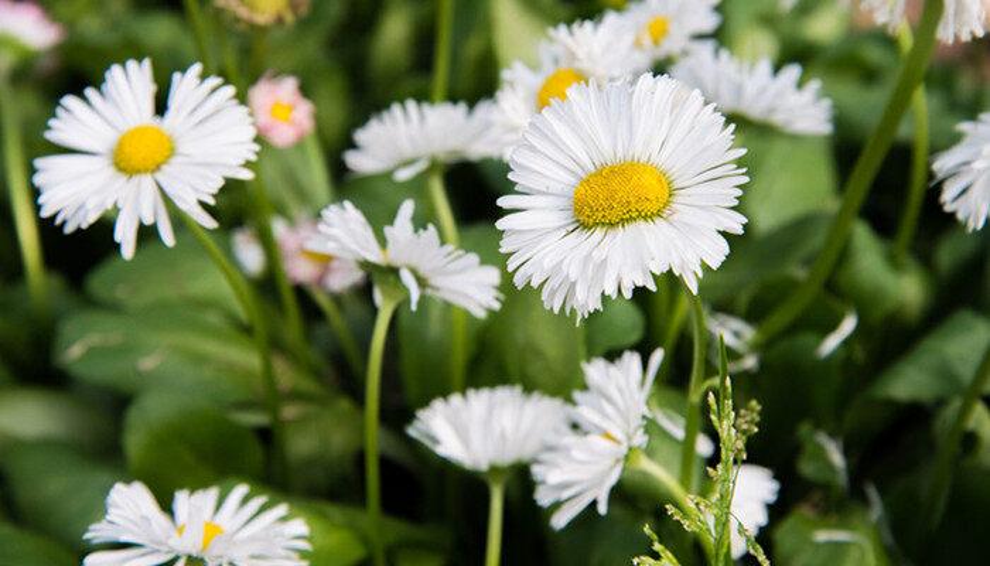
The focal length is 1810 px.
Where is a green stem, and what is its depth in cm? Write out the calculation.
Location: (259, 344)
Edge pixels: (185, 214), (287, 483)
Size in pixels = sqrt((287 - 185)**2 + (483 - 214)**2) = 288 px
Real size ~ 3.4 cm
Depth = focal length * real size / size in pixels = 1810 * 3.4 / 288 = 21.4 cm
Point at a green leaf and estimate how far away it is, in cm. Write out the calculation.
Location: (187, 443)
Edge pixels: (125, 430), (263, 459)
Size in pixels = sqrt((263 - 125)**2 + (459 - 430)**2) = 141 px
Real size ~ 1.7 cm
Depth = focal length * real size / size in pixels = 1810 * 1.7 / 141 = 21.8 cm
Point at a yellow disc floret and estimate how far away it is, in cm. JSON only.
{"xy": [621, 195], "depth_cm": 16.8}
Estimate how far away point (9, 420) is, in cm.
23.9
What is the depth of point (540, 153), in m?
0.170
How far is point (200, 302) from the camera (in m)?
0.254
